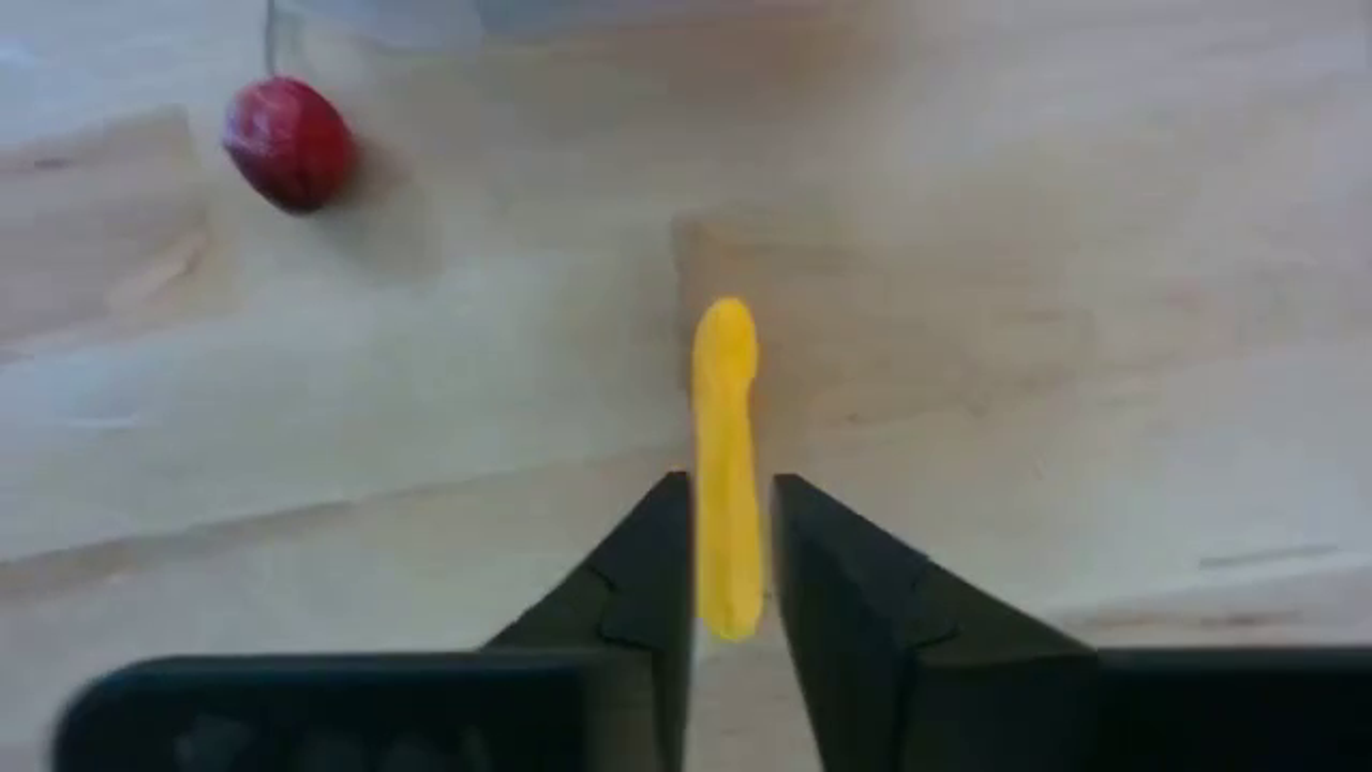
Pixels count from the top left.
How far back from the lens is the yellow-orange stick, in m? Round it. Roughly 0.13 m
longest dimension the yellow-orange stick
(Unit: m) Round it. Roughly 0.07 m
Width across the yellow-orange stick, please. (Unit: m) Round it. Roughly 0.01 m
